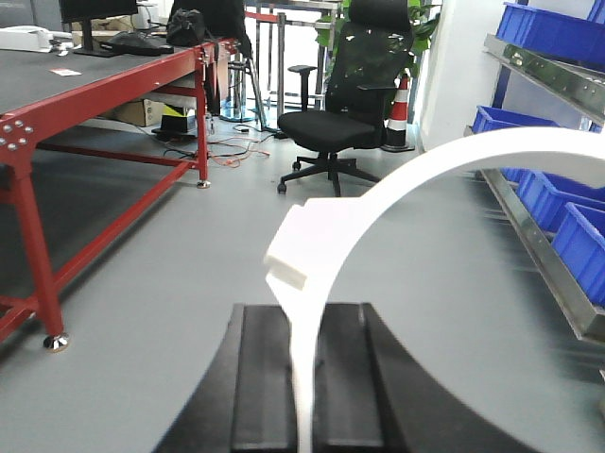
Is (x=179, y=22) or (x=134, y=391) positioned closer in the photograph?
(x=134, y=391)

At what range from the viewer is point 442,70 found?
2910 mm

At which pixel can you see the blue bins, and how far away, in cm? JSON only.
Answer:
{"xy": [581, 245], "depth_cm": 139.9}

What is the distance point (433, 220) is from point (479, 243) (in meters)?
0.287

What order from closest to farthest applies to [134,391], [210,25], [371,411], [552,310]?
[371,411], [134,391], [552,310], [210,25]

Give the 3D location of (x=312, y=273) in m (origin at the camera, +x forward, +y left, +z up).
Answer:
(0.098, -0.002, -0.013)

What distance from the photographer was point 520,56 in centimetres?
213.2

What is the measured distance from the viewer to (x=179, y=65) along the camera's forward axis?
2.196 metres

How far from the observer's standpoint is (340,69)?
2768mm

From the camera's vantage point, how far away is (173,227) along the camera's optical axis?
2303mm

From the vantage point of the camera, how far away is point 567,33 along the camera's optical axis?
2091mm

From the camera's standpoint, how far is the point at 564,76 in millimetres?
1646

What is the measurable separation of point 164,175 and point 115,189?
0.308 m

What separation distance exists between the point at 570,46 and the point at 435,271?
117.4cm

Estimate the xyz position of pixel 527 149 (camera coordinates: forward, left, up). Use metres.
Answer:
(0.099, -0.047, 0.013)

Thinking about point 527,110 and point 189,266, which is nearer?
point 189,266

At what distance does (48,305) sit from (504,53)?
228.9 centimetres

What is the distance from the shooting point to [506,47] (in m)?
2.355
